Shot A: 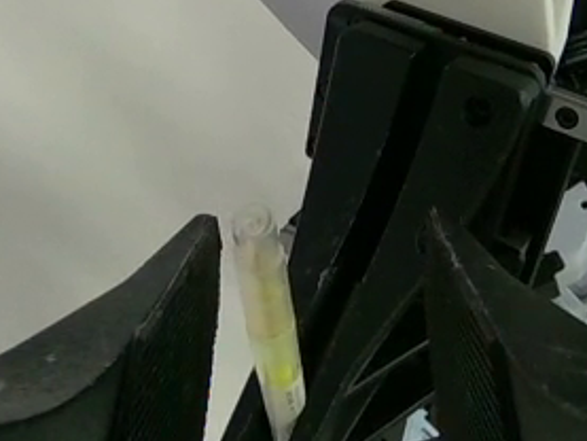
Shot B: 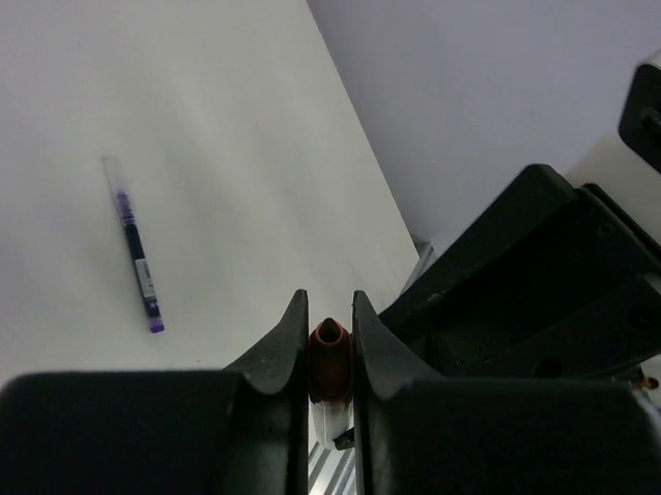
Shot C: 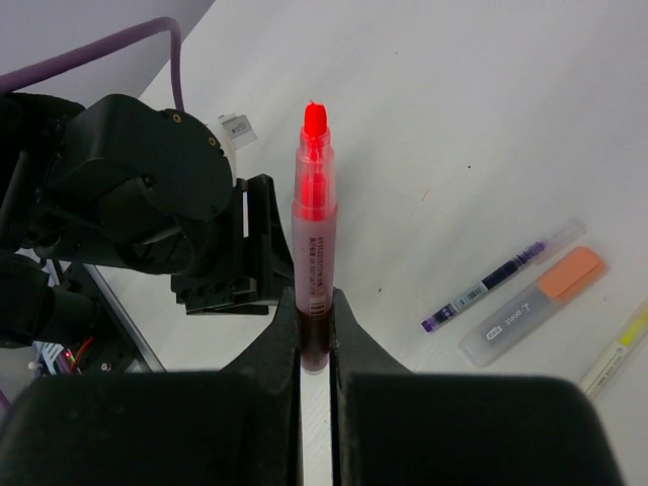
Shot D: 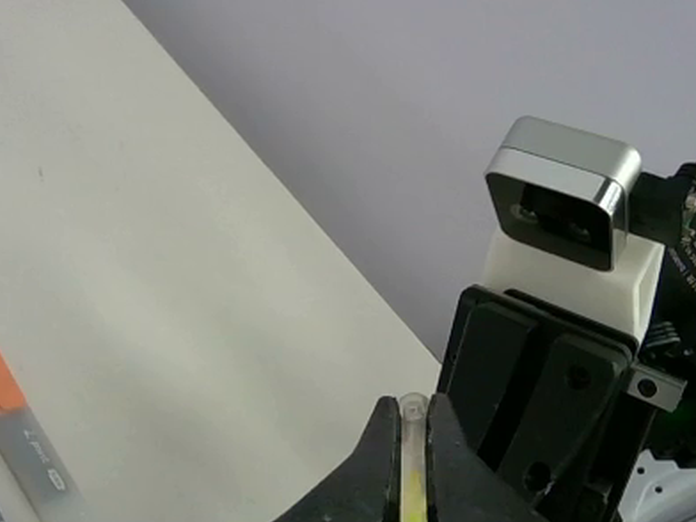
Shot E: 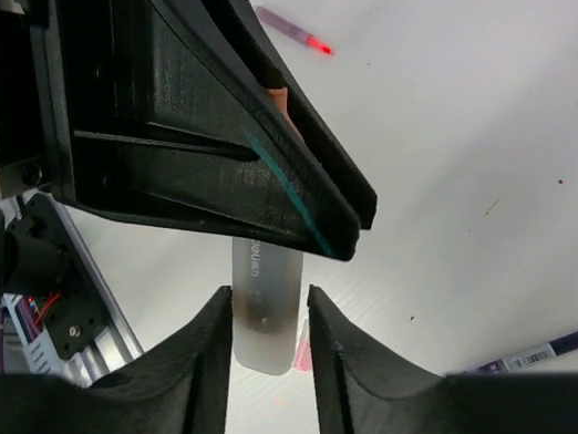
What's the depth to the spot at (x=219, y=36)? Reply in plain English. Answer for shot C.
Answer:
The spot at (x=219, y=36) appears at a camera distance of 60.5 cm.
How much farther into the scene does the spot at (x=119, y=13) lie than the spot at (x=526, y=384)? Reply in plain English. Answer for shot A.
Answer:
The range offset of the spot at (x=119, y=13) beyond the spot at (x=526, y=384) is 52.5 cm.
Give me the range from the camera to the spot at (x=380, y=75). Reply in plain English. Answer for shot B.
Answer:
The depth of the spot at (x=380, y=75) is 71.4 cm.
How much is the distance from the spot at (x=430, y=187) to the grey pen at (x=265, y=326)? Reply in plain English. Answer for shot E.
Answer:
As the crow flies, the spot at (x=430, y=187) to the grey pen at (x=265, y=326) is 23.1 cm.
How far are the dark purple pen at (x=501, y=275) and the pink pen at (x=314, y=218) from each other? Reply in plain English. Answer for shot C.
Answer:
The real-world distance between the dark purple pen at (x=501, y=275) and the pink pen at (x=314, y=218) is approximately 25.9 cm.
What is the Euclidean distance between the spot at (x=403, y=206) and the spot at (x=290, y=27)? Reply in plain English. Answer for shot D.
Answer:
The actual distance between the spot at (x=403, y=206) and the spot at (x=290, y=27) is close to 23.8 cm.
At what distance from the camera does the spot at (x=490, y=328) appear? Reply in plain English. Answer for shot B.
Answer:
The distance from the camera to the spot at (x=490, y=328) is 17.5 cm.
